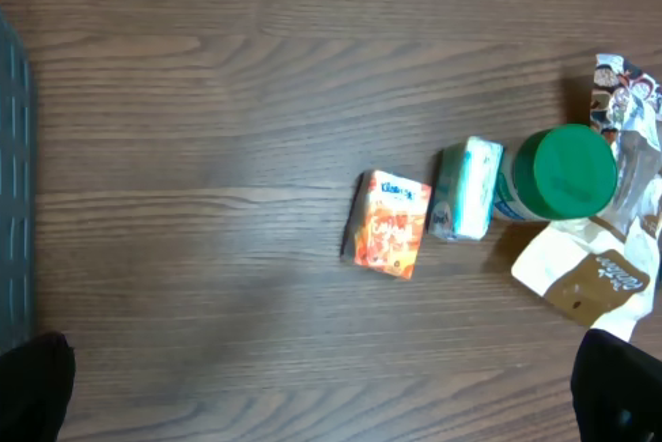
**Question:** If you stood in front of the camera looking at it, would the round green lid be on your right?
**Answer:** no

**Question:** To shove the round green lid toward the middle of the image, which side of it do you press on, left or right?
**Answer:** right

